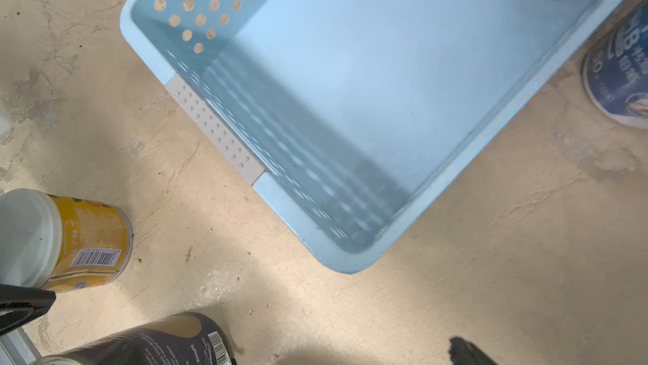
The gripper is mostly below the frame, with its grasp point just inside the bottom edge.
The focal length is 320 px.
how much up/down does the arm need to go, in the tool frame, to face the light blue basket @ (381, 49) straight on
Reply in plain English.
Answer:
In the end effector frame, the vertical misalignment between the approach axis and the light blue basket @ (381, 49) is 6.1 centimeters up.
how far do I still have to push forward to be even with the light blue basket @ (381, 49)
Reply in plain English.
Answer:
The light blue basket @ (381, 49) lies ahead of the gripper tips, along the gripper axis, by 20.4 centimeters.
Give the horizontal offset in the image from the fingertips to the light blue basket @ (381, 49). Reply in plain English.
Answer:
The lateral offset of the light blue basket @ (381, 49) from the gripper fingertips is 6.5 centimeters right.
